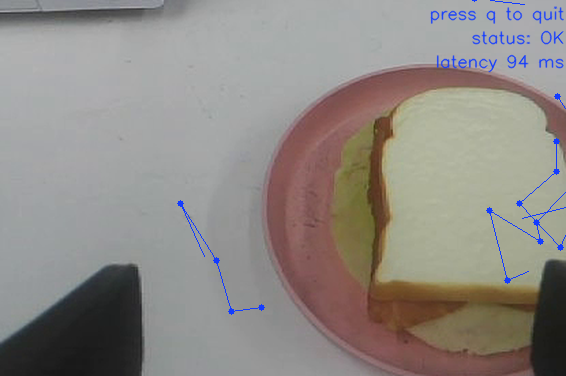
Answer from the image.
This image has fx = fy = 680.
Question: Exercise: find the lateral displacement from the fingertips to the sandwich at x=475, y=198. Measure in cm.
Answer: 7.7 cm right

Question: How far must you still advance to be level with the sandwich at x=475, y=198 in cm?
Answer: 22.3 cm

